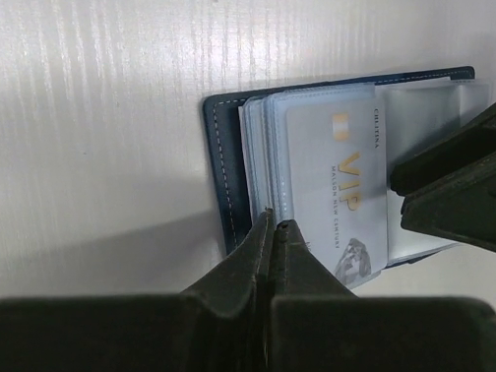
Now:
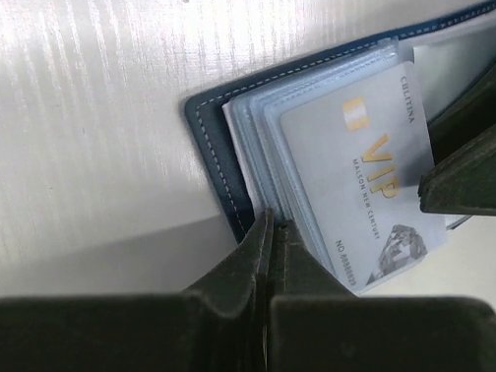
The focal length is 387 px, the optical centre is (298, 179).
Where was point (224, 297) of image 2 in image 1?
on the gripper
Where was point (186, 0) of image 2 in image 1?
[216, 0]
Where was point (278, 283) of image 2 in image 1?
on the gripper
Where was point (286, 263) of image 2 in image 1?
on the gripper
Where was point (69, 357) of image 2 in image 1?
on the gripper
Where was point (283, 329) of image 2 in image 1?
on the gripper
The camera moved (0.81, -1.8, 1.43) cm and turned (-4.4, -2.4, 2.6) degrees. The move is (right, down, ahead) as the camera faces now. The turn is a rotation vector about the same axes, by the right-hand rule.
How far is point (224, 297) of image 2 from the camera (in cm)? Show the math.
Same point in image 1: it moves with the camera, so can't triangulate
Estimated depth ≈ 7.5 cm
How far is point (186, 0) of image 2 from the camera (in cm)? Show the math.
Same point in image 1: (216, 0)
Lens distortion: small
With the camera's turn undone = (216, 0) rotated by (4.4, 2.4, -2.6) degrees = (221, -32)
Parallax in x = 221 − 186 = 35 px
Pixels from centre = 221 − 298 = -77 px
Depth = (focal length × move right − pixels from centre × move ahead) ÷ parallax = (387 × 0.81 − (-77) × 1.43) ÷ 35 = (313.47 − (-110.11)) ÷ 35 = 423.58 ÷ 35 = 12.1 cm
